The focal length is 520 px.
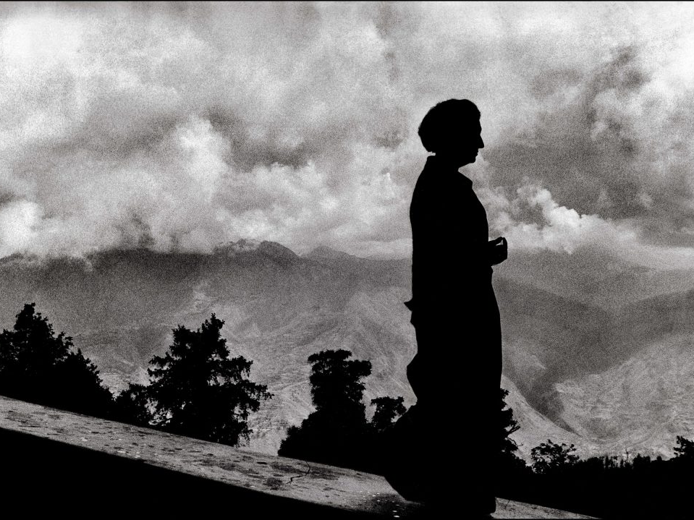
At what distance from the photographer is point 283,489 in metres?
2.03

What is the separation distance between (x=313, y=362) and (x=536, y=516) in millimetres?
44999

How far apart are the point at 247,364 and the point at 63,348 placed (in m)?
10.9

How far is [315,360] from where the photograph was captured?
42.5 meters

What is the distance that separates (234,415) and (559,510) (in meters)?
31.0

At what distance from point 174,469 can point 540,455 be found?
34.8 meters

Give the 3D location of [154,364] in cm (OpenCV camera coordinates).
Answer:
(-1194, 648, 3229)

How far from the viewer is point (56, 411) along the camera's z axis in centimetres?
289

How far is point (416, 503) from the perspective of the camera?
7.42ft

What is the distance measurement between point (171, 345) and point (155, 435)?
32.2m

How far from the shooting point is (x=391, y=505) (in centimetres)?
212

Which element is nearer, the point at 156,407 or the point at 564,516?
the point at 564,516

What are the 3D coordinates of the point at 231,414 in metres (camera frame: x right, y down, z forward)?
(-6.78, 9.14, 30.74)

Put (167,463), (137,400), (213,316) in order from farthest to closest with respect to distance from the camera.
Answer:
1. (213,316)
2. (137,400)
3. (167,463)

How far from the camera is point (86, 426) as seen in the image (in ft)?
8.66

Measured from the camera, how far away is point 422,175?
2.76 m

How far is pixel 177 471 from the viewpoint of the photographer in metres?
2.01

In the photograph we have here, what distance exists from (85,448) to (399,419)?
4.55 ft

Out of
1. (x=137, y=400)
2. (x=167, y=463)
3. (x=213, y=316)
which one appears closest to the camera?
(x=167, y=463)

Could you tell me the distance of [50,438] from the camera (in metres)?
2.18

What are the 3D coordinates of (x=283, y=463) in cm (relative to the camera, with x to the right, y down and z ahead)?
(-32, 101, 260)

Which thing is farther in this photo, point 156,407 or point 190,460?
point 156,407
